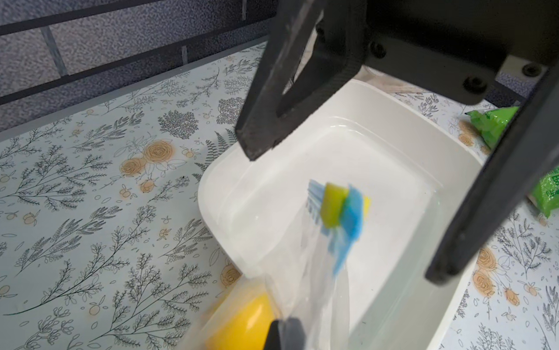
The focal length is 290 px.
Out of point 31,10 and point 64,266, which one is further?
point 31,10

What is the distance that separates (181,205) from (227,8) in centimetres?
40.7

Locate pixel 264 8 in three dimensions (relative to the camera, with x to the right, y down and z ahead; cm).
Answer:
(-3.4, -35.4, 66.0)

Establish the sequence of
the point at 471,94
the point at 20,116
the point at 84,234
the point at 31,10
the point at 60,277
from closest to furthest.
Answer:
the point at 471,94 → the point at 60,277 → the point at 84,234 → the point at 31,10 → the point at 20,116

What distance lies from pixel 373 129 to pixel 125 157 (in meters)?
0.39

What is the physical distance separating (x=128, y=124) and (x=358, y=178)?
36.3 centimetres

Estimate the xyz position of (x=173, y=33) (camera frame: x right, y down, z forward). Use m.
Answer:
(-0.193, -0.241, 0.533)

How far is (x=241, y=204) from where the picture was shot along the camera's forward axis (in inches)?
15.55

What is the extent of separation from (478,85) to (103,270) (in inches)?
14.27

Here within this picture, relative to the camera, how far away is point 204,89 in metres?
0.52

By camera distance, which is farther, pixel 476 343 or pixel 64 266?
pixel 476 343

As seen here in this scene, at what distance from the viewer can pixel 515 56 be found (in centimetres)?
9.8

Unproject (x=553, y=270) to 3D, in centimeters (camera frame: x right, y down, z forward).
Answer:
(40.2, 13.0, 43.3)

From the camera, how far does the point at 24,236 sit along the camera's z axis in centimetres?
32.8

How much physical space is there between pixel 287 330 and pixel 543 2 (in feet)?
0.37

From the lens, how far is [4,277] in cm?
30.3

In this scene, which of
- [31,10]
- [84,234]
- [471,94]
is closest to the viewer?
[471,94]

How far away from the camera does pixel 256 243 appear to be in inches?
14.57

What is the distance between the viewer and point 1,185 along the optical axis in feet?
1.17

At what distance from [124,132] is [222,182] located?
0.20 meters

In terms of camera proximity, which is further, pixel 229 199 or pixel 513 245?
pixel 513 245

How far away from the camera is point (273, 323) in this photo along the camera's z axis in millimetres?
91

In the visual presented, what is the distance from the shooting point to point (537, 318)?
38.4cm
